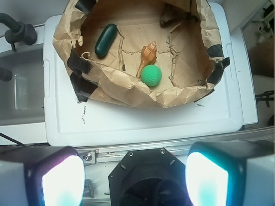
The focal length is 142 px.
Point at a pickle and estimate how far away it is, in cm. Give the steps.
Position in the image: (106, 39)
Edge pixels: (97, 56), (114, 24)
Apparent size = sqrt((114 - 97)^2 + (56 - 24)^2) = 36 px
Actual size ≈ 7.3 cm
Distance from the camera = focal length * actual size / apparent size = 142 * 7.3 / 36 = 28.8 cm
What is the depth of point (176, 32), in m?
0.286
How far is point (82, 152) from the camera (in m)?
0.269
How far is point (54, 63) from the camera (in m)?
0.285
